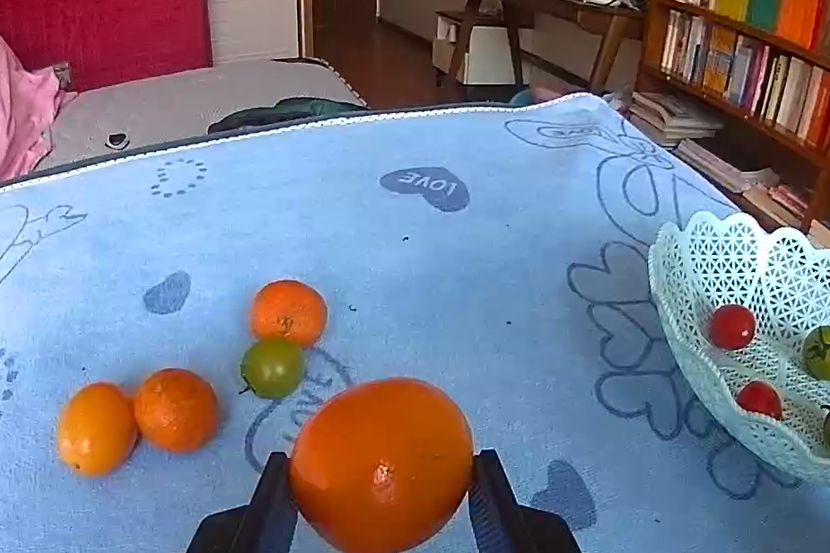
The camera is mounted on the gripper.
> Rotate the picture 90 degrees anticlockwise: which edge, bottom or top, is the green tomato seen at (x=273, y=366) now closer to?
Bottom
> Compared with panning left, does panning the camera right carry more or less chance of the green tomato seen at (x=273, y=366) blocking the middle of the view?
Less
